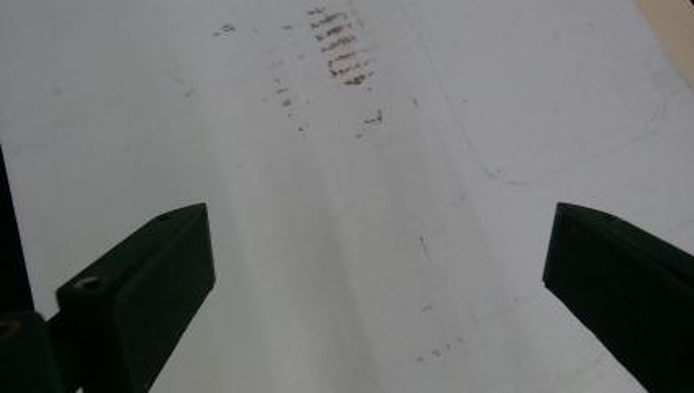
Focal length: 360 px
The distance from the camera to the spot at pixel (264, 248) is 23.2 centimeters.
The distance between the camera and the spot at pixel (342, 172) comes out to 24.8 centimeters.
The spot at pixel (506, 166) is at a depth of 26.2 centimeters.
The spot at pixel (555, 200) sits 26.0 centimeters from the camera.
From the viewpoint of this photo, the spot at pixel (344, 17) is 27.7 centimeters away.
